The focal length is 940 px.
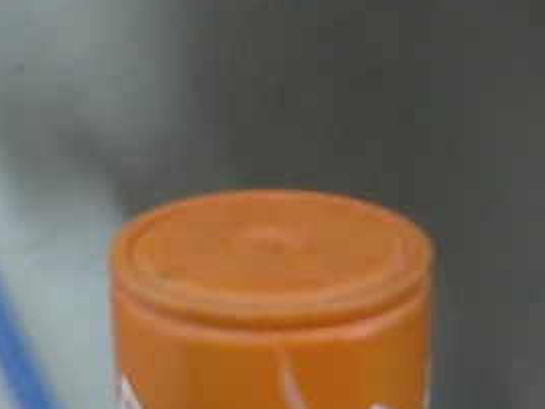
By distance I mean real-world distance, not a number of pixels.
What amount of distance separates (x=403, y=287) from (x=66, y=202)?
0.129m

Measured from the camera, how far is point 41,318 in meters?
0.242

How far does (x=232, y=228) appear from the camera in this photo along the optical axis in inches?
5.59

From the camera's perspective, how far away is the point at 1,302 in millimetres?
239

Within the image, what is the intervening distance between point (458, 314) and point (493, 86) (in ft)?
0.200

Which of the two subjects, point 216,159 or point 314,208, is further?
point 216,159

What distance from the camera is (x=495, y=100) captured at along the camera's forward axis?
24.5 cm

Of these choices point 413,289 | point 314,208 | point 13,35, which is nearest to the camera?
point 413,289

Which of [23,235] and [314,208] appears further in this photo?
[23,235]

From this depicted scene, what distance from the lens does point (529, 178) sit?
251 mm

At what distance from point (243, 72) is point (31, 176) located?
0.194 ft

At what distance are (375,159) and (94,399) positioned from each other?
0.317 feet

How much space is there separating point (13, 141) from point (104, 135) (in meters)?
0.023

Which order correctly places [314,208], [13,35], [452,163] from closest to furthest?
[314,208] < [13,35] < [452,163]

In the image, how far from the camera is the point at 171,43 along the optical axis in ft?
0.755

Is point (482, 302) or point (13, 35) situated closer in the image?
point (13, 35)

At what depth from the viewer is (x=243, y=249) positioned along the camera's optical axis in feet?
0.445

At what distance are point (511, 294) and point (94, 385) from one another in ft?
0.370

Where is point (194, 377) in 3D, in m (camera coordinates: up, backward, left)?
(-0.022, -0.122, 0.010)

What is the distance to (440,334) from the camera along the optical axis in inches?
10.19

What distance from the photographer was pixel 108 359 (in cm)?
24.7

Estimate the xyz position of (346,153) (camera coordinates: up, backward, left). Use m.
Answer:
(0.013, -0.243, -0.019)

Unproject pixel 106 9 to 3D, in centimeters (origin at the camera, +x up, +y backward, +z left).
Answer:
(4.8, -22.6, 4.0)
